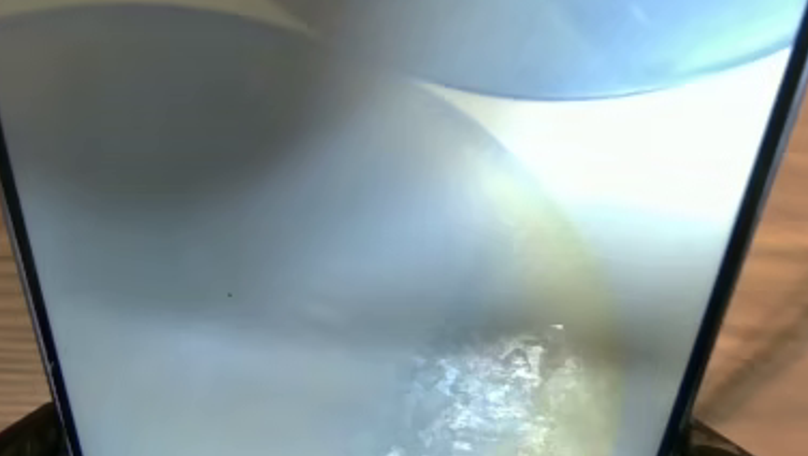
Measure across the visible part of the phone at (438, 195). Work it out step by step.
Actual size: about 7.4 cm
Endpoints: (3, 195), (763, 195)
Size in the image = 763 - 3 = 760 px
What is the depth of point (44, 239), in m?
0.071
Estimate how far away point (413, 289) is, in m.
0.073
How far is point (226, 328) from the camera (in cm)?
7.5
